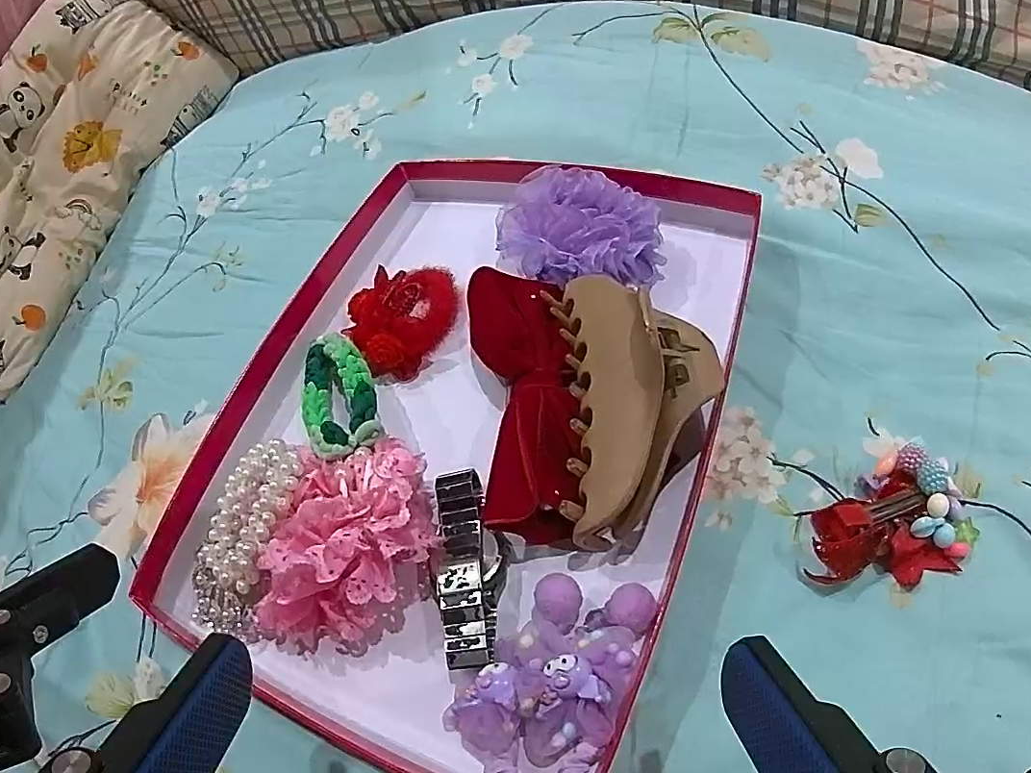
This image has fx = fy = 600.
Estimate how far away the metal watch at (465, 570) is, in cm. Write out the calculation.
Physical size ≈ 2.5 cm
Endpoints: (437, 570), (505, 570)
Apparent size = 505 - 437 = 68 px
Depth = focal length · physical size / apparent size = 600 · 2.5 / 68 = 22.1 cm
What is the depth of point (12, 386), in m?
0.413
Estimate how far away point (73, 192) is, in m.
0.440
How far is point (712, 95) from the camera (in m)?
0.286
